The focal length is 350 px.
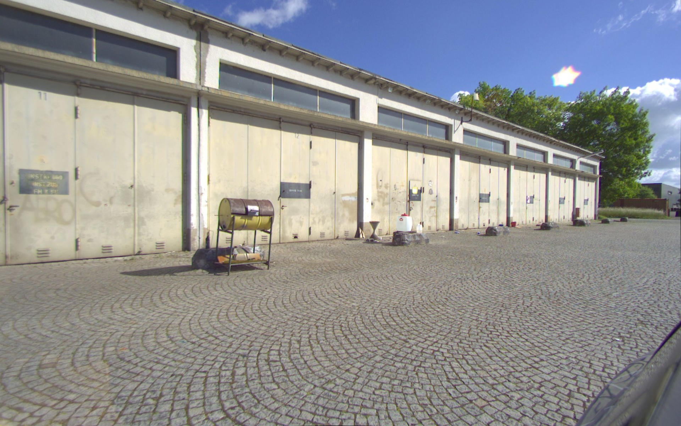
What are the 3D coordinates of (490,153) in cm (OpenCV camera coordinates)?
(808, -281, 1848)

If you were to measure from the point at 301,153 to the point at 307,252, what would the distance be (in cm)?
346

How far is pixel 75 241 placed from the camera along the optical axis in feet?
24.2

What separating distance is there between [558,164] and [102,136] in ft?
89.0

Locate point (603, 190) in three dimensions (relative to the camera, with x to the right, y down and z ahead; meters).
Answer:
(25.66, -1.75, 33.74)

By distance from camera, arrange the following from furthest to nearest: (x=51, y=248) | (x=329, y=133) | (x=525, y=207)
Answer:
(x=525, y=207) > (x=329, y=133) > (x=51, y=248)

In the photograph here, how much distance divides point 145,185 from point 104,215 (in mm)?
1049

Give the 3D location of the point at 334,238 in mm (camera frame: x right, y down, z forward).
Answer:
(-38, 949, 11799)

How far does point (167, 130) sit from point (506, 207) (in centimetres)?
1815

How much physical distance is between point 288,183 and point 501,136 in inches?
558

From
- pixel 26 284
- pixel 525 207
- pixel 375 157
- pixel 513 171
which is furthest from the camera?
pixel 525 207

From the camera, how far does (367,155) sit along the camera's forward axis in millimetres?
12648

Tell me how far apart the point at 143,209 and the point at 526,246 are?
1081cm

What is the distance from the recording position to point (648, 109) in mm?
32310

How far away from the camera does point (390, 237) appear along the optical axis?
12177 mm

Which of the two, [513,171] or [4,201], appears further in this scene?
[513,171]

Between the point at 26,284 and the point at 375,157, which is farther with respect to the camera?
the point at 375,157

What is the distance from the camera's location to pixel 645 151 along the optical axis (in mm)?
34622

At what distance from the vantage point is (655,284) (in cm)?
637

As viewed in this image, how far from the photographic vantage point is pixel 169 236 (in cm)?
857

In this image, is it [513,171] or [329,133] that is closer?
[329,133]

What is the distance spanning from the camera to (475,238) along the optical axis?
12.7 metres

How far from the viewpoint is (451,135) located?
16.3m
